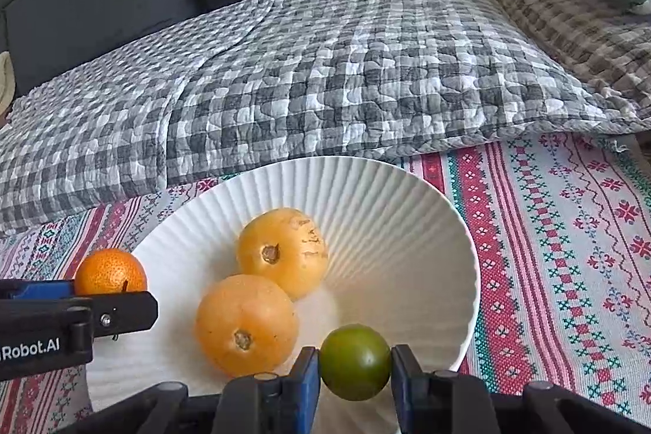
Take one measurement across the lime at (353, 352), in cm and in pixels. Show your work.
Real span ≈ 2.5 cm
Edges: (352, 325), (357, 401)
Span in the image = √((357 − 352)² + (401 − 325)²) = 76 px
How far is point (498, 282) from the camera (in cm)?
23.0
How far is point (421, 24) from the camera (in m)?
0.40
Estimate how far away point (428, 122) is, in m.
0.31
